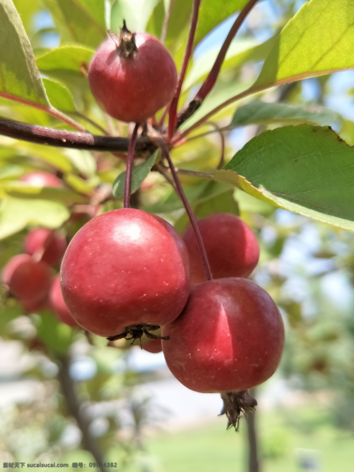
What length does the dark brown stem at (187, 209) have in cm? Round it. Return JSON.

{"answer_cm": 3}

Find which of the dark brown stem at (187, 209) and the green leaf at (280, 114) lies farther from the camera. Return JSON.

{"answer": "green leaf"}

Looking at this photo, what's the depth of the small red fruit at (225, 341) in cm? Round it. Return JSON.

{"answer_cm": 12}

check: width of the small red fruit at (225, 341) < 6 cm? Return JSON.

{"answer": true}

